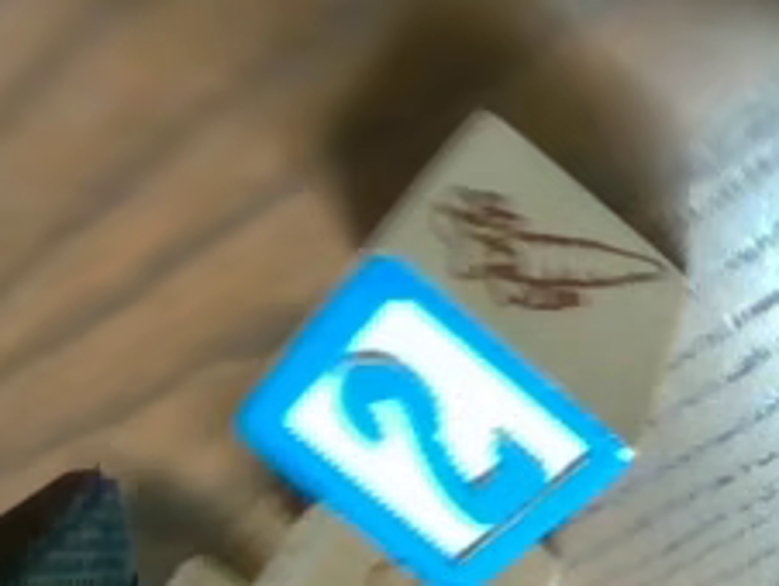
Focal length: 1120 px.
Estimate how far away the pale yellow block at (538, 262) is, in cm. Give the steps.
Real size ≈ 3.0 cm
Endpoints: (426, 177), (667, 360)
Size in the image = √((667 − 426)² + (360 − 177)²) = 303 px
Depth = focal length × real size / size in the image = 1120 × 3.0 / 303 = 11.1 cm
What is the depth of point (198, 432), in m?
0.156
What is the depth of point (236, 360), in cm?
14.8
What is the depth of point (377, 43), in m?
0.121
